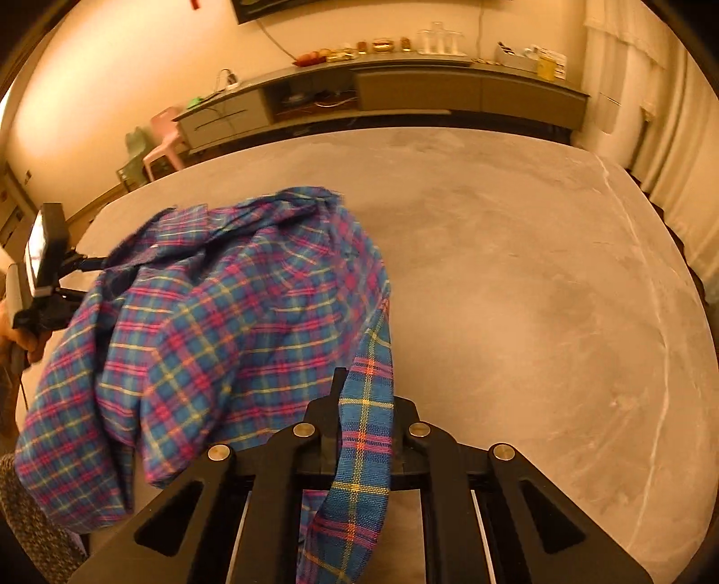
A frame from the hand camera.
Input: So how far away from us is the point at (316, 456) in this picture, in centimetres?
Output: 6.8 cm
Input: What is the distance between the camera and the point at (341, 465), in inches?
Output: 2.6 in
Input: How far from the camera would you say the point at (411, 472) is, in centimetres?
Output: 6.4 cm
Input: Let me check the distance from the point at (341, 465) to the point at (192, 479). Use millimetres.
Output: 42 mm
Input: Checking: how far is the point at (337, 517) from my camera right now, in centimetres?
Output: 5.7 cm
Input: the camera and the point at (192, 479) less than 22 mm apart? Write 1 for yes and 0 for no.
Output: 0
